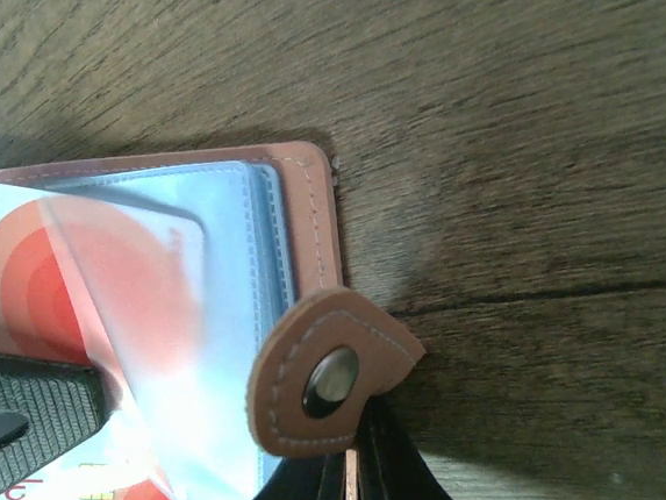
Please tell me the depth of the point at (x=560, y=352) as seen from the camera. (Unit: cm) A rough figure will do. 7 centimeters.
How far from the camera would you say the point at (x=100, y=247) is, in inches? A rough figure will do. 4 inches.
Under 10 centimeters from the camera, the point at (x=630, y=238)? Yes.
